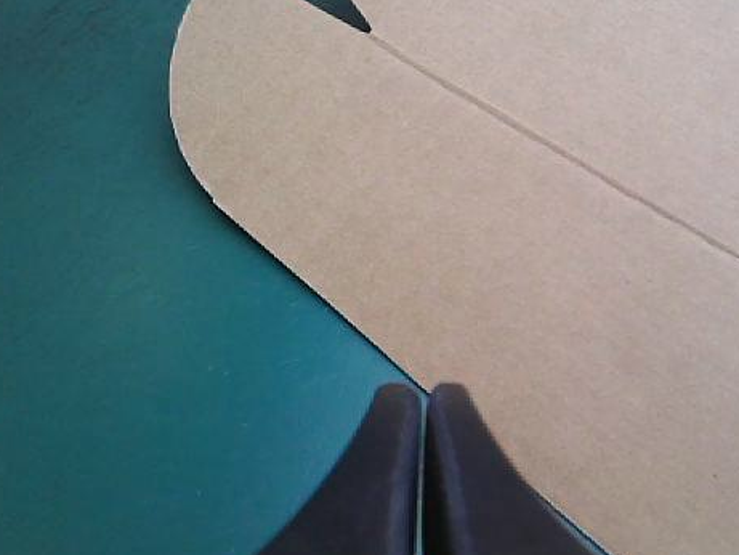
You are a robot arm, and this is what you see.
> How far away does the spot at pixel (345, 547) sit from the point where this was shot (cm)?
8 cm
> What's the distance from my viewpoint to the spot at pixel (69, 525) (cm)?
26 cm
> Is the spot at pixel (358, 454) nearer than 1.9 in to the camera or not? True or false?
false
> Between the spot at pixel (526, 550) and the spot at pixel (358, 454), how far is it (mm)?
26 mm
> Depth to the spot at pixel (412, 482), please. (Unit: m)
0.09 m
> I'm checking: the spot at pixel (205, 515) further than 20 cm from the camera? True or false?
true
